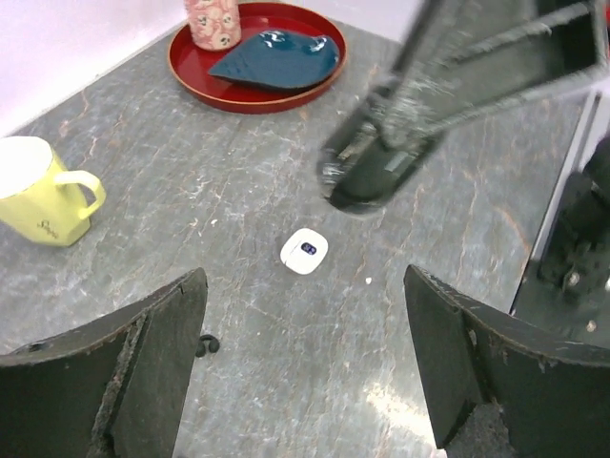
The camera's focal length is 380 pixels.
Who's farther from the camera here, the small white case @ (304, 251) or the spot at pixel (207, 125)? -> The spot at pixel (207, 125)
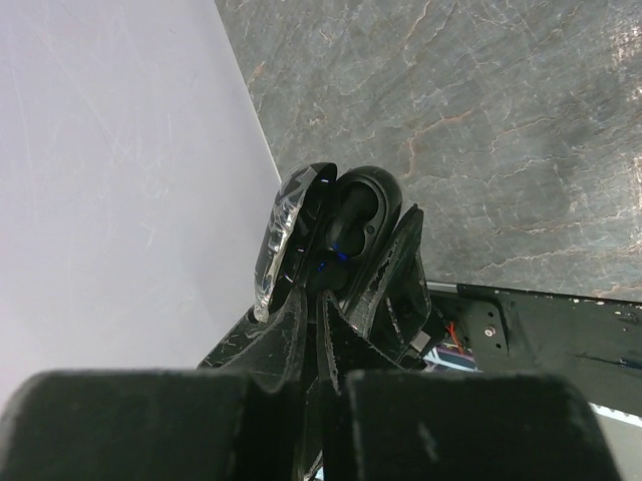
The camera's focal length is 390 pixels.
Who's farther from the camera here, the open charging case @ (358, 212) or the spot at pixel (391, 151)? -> The spot at pixel (391, 151)
